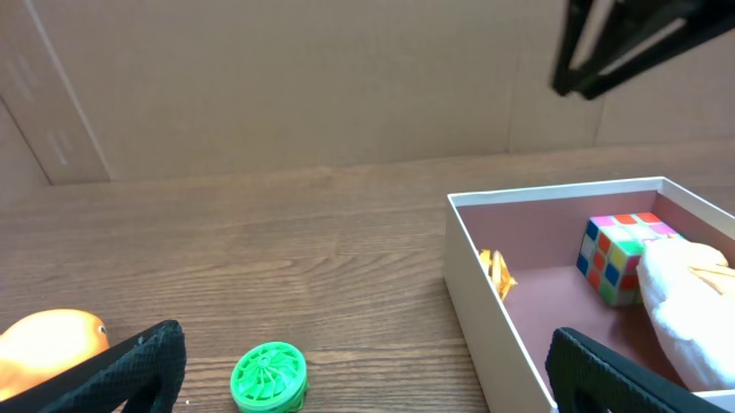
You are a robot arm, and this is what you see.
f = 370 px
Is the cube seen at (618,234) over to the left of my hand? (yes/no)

no

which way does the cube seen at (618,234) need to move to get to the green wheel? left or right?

left

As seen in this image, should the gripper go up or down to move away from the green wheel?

up

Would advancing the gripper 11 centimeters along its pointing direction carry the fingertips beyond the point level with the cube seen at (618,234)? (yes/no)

no

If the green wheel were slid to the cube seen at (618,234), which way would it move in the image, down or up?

up

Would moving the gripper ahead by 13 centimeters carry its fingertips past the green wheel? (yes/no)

yes

